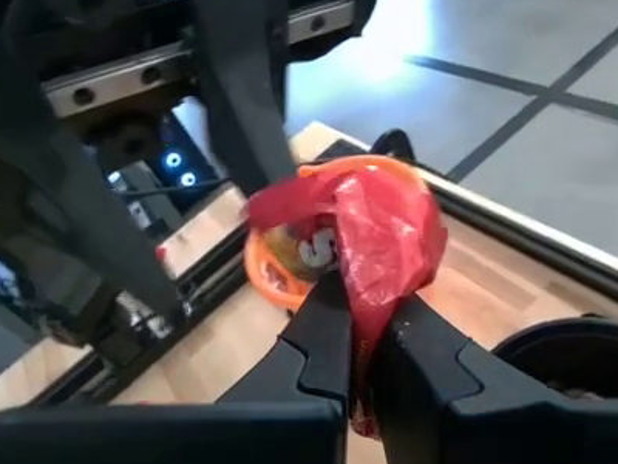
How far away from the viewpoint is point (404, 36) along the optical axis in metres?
2.703

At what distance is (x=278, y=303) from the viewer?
0.400 meters

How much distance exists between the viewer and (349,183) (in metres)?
0.098

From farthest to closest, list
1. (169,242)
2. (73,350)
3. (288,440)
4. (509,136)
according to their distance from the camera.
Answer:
1. (509,136)
2. (169,242)
3. (73,350)
4. (288,440)

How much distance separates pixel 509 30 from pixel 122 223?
260.8 cm

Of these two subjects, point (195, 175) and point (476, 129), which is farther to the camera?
point (195, 175)

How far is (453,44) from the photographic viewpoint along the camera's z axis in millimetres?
2437

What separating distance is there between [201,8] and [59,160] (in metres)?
0.052

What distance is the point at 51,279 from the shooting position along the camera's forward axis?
0.481 meters

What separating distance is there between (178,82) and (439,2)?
9.974ft

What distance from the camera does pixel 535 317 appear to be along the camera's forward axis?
1.446 feet

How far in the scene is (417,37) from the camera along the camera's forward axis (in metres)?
2.622

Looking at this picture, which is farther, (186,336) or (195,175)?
(195,175)

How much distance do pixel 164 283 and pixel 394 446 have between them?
54 mm

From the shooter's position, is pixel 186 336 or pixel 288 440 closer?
pixel 288 440

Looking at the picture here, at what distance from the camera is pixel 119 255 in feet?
0.339

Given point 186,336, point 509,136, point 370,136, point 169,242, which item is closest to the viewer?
point 186,336

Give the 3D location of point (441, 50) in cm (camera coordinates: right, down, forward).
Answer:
(65.3, -89.8, 243.9)

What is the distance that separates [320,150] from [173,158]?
1.596 meters

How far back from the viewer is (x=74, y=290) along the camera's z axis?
1.622 ft

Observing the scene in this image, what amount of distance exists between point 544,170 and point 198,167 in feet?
4.714

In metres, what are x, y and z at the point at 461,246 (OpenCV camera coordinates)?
(0.161, 0.015, 0.528)

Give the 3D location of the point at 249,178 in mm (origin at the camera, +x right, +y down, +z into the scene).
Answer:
(-16, -14, 133)
